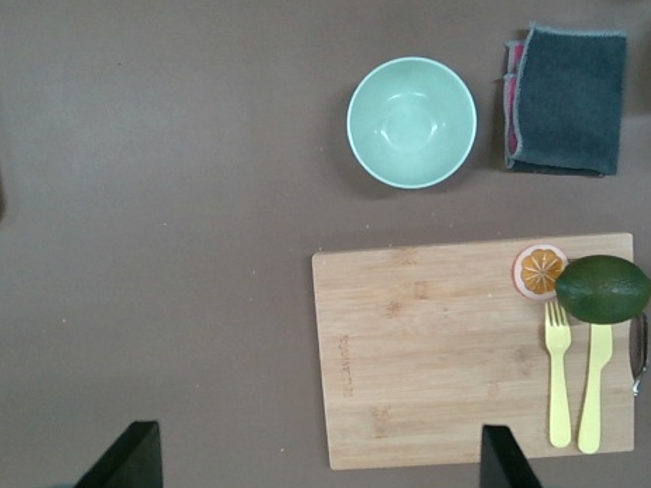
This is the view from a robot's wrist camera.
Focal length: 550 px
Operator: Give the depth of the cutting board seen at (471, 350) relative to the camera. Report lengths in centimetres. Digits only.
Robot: 55.9
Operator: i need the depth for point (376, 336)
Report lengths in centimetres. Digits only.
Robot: 56.7
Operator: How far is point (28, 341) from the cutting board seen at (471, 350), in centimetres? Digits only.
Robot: 48.2
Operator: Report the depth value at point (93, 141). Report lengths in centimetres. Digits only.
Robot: 58.3
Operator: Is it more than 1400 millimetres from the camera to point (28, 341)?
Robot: no
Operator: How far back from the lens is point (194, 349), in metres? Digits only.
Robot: 0.602
